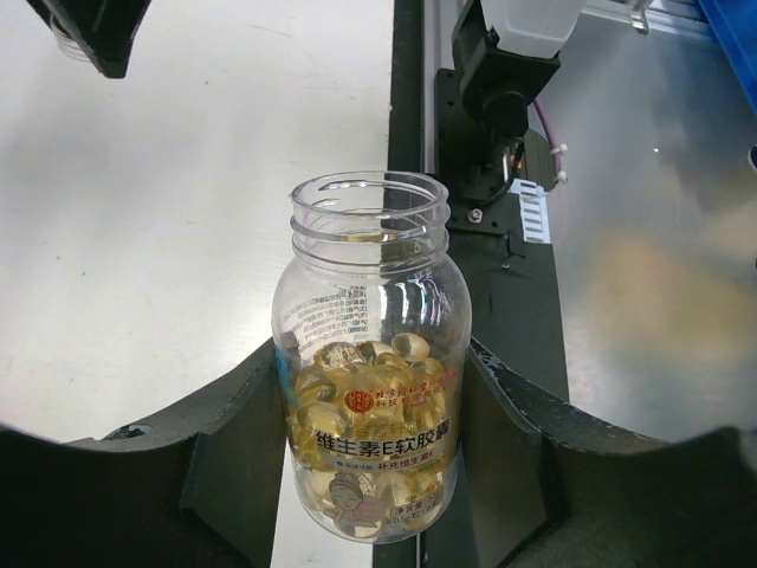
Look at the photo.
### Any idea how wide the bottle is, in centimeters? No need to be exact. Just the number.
5

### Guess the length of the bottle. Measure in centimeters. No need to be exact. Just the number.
10

